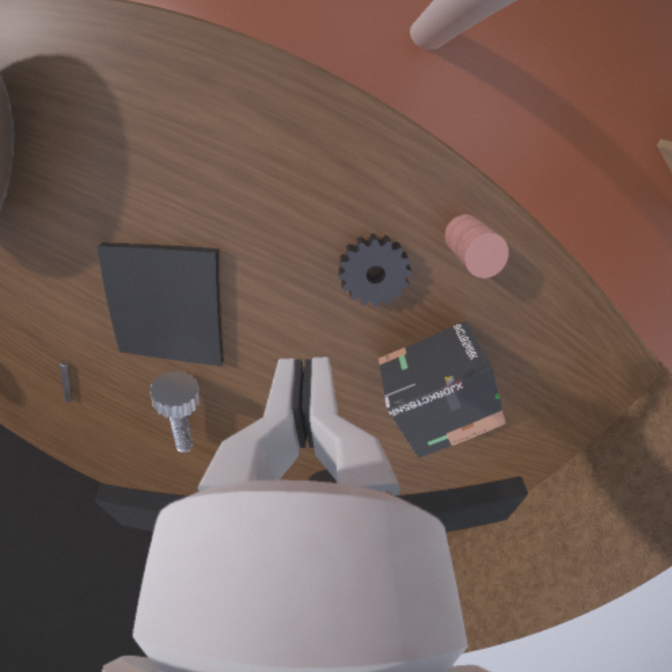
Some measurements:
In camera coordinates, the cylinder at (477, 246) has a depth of 6.2 in.
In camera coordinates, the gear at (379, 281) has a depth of 7.7 in.
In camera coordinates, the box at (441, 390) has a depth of 7.5 in.
